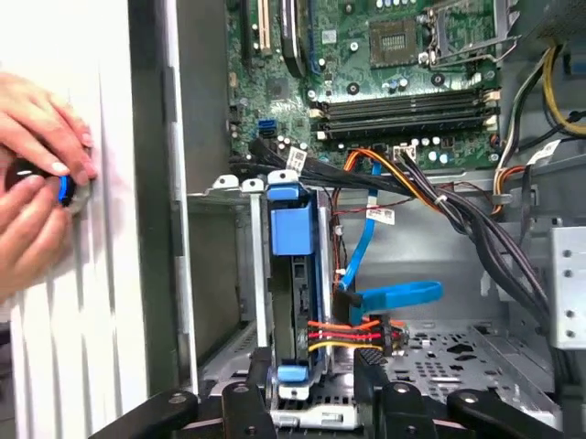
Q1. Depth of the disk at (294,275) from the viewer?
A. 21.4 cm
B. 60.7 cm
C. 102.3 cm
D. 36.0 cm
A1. A

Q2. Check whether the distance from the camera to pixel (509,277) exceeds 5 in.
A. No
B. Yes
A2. B

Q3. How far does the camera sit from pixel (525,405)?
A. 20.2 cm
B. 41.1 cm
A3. A

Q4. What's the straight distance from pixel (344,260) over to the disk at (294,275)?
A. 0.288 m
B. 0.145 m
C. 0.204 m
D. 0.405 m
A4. B

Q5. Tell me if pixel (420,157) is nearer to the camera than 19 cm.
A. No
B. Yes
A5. A

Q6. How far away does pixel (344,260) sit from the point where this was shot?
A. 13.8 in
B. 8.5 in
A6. A

